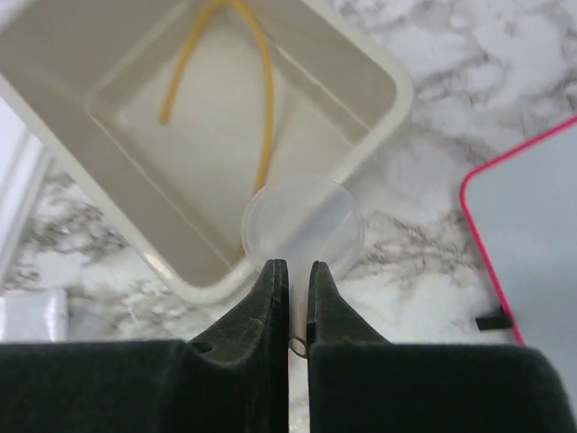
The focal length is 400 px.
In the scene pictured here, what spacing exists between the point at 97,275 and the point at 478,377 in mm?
463

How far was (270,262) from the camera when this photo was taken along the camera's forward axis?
0.457 feet

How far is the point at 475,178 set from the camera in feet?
1.137

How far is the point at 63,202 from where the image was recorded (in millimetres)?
458

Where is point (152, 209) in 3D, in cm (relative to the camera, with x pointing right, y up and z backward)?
(-11.0, 0.6, -33.8)

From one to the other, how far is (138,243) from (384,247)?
0.224 meters

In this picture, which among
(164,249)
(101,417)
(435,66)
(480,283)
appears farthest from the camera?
(435,66)

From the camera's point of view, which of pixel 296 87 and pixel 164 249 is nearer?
pixel 164 249

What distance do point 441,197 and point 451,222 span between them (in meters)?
0.026

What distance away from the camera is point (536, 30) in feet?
1.299

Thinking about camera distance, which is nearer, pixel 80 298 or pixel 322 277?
pixel 322 277

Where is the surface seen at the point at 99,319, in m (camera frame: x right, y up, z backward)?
(-0.194, -0.106, -0.429)

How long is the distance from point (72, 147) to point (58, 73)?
107 millimetres

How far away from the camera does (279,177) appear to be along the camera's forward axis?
0.415m

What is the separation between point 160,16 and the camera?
1.357 feet

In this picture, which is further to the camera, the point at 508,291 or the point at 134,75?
the point at 134,75

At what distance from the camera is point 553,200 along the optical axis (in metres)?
0.298

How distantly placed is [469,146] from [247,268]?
26.5 centimetres

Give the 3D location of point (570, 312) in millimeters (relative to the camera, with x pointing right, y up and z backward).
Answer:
(220, -75, -296)

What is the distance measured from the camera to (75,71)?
384 millimetres

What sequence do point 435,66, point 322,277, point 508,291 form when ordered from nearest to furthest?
point 322,277 < point 508,291 < point 435,66

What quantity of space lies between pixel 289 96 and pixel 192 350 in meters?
0.415

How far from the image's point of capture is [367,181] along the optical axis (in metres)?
0.402
